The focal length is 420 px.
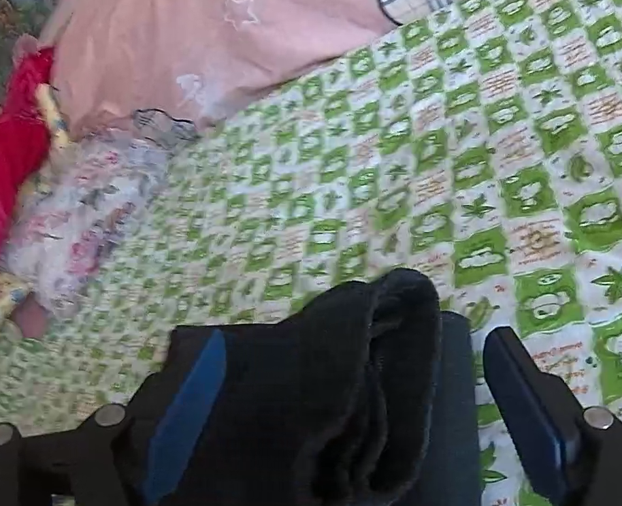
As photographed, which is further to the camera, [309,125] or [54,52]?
[54,52]

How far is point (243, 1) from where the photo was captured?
20.47 inches

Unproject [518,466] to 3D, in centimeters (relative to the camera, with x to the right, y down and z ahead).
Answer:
(9.2, 10.1, 15.8)

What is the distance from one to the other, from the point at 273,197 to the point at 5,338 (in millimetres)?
712

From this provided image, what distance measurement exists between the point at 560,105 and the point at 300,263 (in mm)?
281

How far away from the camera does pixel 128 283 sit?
0.65 metres

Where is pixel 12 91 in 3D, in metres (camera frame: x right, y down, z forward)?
(-0.787, -0.390, 0.819)

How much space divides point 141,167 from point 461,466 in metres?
0.84

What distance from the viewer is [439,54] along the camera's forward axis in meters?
0.41

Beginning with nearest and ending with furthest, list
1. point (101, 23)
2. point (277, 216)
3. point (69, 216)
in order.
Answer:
point (277, 216), point (101, 23), point (69, 216)

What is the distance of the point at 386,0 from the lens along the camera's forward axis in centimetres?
47.7

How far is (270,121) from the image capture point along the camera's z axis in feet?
1.94

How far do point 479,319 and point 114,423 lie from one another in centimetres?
20.6

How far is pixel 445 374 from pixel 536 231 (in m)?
0.12

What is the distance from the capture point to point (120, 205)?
795 mm

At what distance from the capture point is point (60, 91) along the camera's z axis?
782mm

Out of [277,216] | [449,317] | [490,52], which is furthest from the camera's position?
[277,216]

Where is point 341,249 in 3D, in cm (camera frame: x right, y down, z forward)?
(2.8, -0.3, 39.1)

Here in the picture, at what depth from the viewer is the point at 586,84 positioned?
273 mm

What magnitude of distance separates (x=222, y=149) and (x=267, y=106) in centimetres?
10.3

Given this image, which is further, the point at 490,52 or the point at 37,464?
the point at 490,52

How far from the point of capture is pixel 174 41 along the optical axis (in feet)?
1.94

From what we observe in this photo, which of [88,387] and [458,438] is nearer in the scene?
[458,438]
